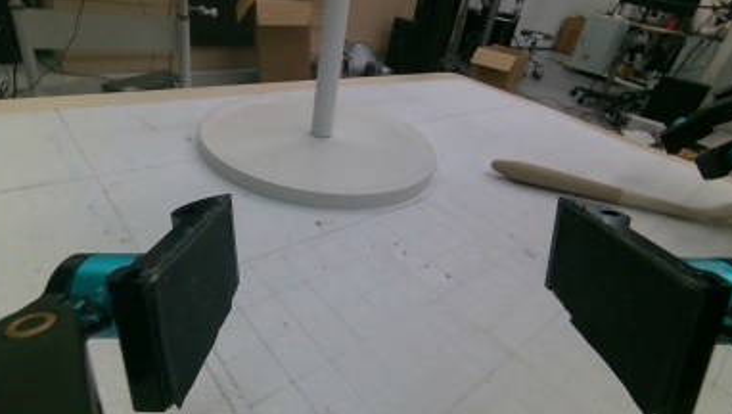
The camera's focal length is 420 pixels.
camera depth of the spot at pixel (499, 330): 22.4 cm
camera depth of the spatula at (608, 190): 38.6 cm
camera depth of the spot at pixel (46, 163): 28.1 cm
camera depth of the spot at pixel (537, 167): 38.3 cm
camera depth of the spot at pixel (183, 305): 7.1 cm
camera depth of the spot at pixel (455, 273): 26.0 cm
